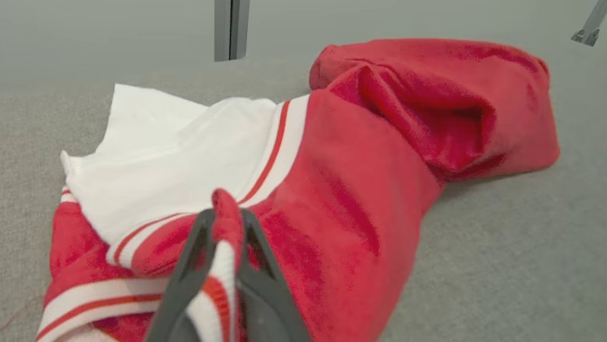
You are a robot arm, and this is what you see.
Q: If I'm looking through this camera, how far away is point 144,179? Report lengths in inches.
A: about 7.6 in
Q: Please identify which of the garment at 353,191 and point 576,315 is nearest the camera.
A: the garment at 353,191
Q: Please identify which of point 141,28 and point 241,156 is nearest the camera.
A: point 241,156
